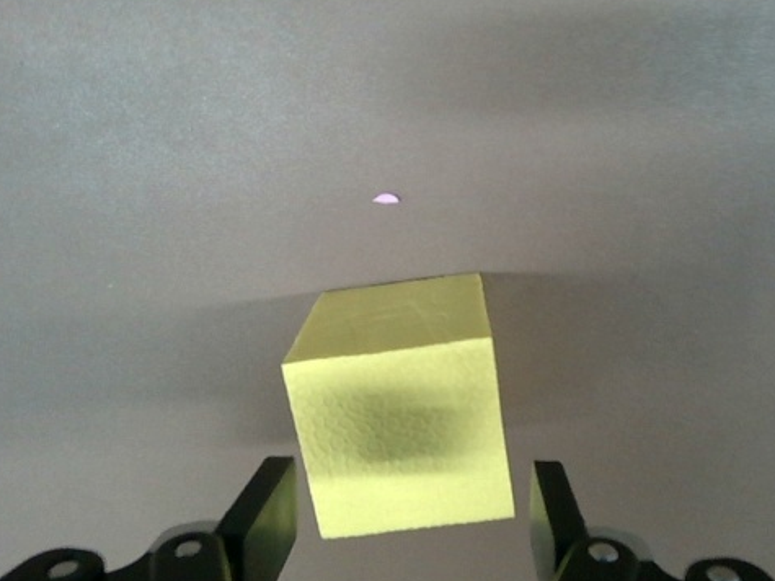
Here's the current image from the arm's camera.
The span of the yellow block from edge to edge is 6.0 centimetres.
